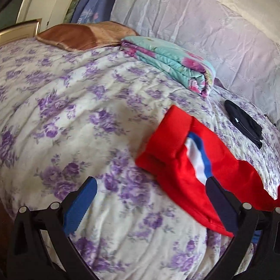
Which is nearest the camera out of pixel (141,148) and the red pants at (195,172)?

red pants at (195,172)

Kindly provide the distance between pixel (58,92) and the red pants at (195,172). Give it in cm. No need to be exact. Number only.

24

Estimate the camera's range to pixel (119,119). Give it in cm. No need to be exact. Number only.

20

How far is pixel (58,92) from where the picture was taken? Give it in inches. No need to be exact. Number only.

7

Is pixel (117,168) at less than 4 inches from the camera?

No

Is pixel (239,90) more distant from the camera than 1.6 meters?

No

